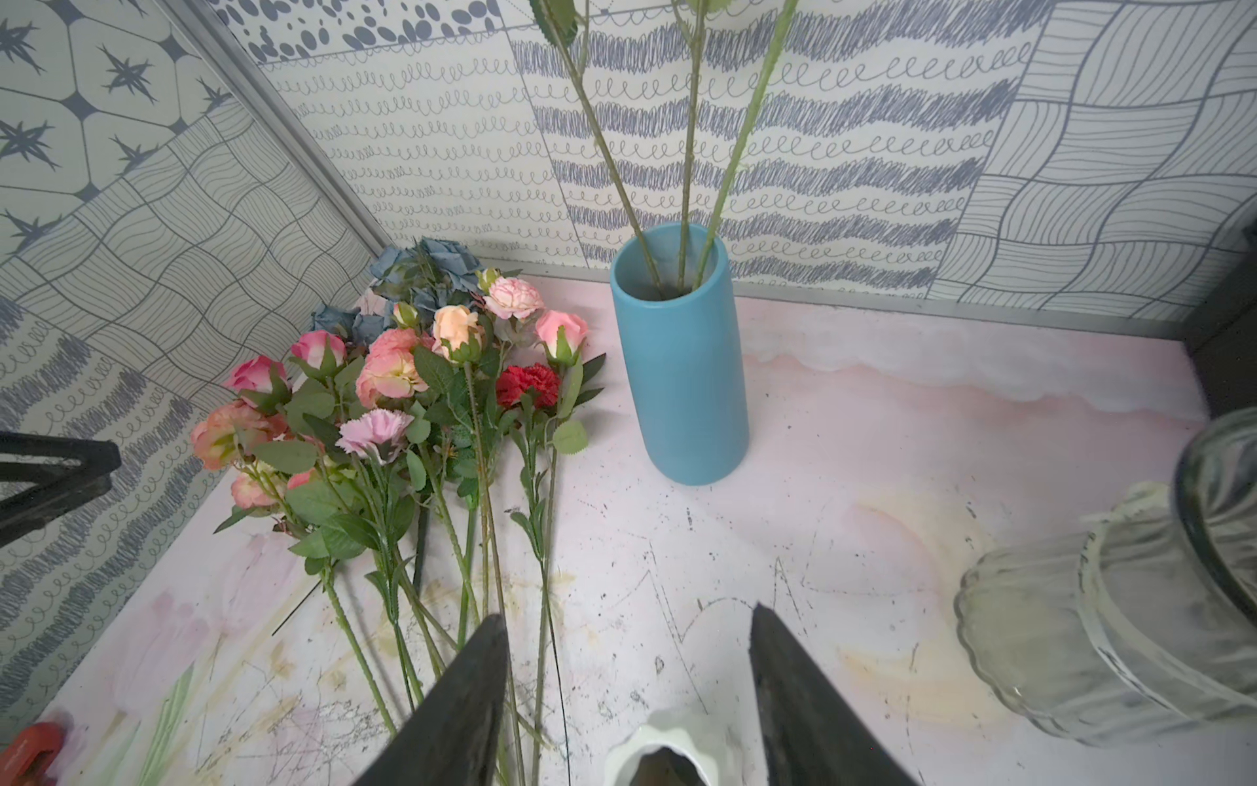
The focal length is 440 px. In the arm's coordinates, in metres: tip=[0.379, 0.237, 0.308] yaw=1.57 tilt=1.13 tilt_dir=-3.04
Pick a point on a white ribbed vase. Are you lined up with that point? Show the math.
White ribbed vase: pixel (672, 739)
Spot straight below the gripper: (707, 716)
Error right in the picture ~ -0.005 m
Error up in the picture ~ -0.016 m
Picture right, in the arm's axes = (cos(yaw), sin(yaw)) = (cos(1.57), sin(1.57)) = (0.001, 1.000)
Picture up, in the arm's axes = (-sin(yaw), cos(yaw)) = (-1.000, 0.001)
Move = error right * picture right + error up * picture up = -0.005 * (0.001, 1.000) + (-0.016) * (-1.000, 0.001) = (0.016, -0.005) m
Goal = tip + move = (0.379, 0.237) + (0.016, -0.005) = (0.395, 0.232) m
Length of the move = sqrt(0.016**2 + (-0.005)**2) = 0.017 m
Lined up (within 0.02 m)? 0.017 < 0.02, so yes
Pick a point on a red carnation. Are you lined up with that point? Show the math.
Red carnation: pixel (528, 384)
Spot straight below the gripper: (707, 716)
Error right in the picture ~ -0.149 m
Error up in the picture ~ 0.253 m
Picture right, in the arm's axes = (cos(yaw), sin(yaw)) = (cos(1.57), sin(1.57)) = (0.001, 1.000)
Picture up, in the arm's axes = (-sin(yaw), cos(yaw)) = (-1.000, 0.001)
Move = error right * picture right + error up * picture up = -0.149 * (0.001, 1.000) + 0.253 * (-1.000, 0.001) = (-0.253, -0.149) m
Goal = tip + move = (0.379, 0.237) + (-0.253, -0.149) = (0.126, 0.088) m
Length of the move = sqrt((-0.253)**2 + (-0.149)**2) = 0.294 m
Lined up (within 0.02 m)? 0.294 >= 0.02, so no
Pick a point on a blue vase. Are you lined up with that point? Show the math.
Blue vase: pixel (679, 368)
Spot straight below the gripper: (707, 716)
Error right in the picture ~ 0.009 m (as if seen from straight overhead; perspective puts the point's pixel left of the landing spot)
Error up in the picture ~ 0.159 m
Picture right, in the arm's axes = (cos(yaw), sin(yaw)) = (cos(1.57), sin(1.57)) = (0.001, 1.000)
Picture up, in the arm's axes = (-sin(yaw), cos(yaw)) = (-1.000, 0.001)
Move = error right * picture right + error up * picture up = 0.009 * (0.001, 1.000) + 0.159 * (-1.000, 0.001) = (-0.159, 0.009) m
Goal = tip + move = (0.379, 0.237) + (-0.159, 0.009) = (0.220, 0.246) m
Length of the move = sqrt((-0.159)**2 + 0.009**2) = 0.159 m
Lined up (within 0.02 m)? 0.159 >= 0.02, so no
